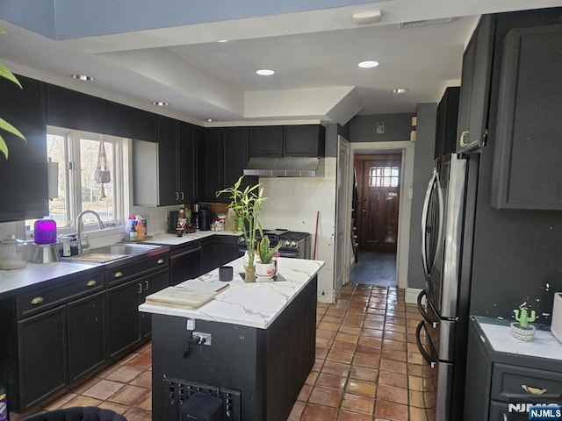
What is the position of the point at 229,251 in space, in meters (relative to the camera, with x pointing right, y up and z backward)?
(-0.66, -0.52, -4.66)

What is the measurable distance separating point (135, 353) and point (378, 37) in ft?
10.8

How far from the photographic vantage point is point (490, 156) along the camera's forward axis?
1979mm

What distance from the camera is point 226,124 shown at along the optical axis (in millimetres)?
4770

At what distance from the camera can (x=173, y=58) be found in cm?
298

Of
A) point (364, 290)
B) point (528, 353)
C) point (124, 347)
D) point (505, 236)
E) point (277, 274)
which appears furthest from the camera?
point (364, 290)

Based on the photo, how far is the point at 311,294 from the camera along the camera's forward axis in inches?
115

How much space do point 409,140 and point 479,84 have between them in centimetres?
318

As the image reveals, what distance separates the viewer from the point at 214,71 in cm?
345

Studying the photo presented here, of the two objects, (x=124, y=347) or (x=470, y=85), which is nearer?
(x=470, y=85)

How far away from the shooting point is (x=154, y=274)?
138 inches

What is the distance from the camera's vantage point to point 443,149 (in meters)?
3.62

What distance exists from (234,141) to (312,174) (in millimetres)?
1198

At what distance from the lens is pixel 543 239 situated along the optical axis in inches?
77.5

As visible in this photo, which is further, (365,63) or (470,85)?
(365,63)

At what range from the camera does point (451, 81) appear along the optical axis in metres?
3.59

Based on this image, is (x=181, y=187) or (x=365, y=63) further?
(x=181, y=187)

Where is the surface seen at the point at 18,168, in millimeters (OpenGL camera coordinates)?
(-1790, 285, -2492)

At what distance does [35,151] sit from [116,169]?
4.53ft

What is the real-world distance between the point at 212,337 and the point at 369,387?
1.57 meters

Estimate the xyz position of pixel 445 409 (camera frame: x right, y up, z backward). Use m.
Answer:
(1.01, -1.22, -2.23)

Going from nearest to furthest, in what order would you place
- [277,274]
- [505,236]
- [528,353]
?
1. [528,353]
2. [505,236]
3. [277,274]

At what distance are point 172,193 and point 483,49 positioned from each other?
3334 mm
